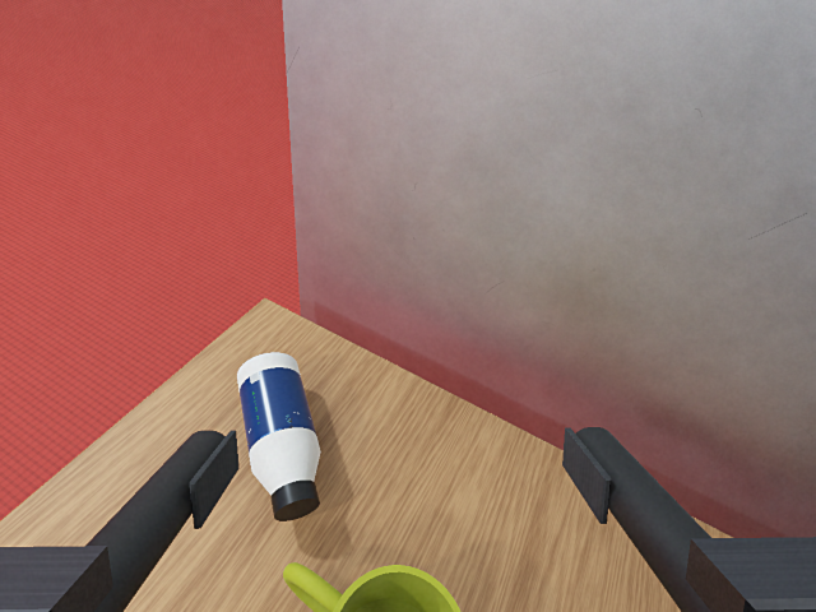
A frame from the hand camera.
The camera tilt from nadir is 45°.
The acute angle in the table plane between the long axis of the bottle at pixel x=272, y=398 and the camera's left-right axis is 69°.
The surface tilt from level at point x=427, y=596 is 90°.
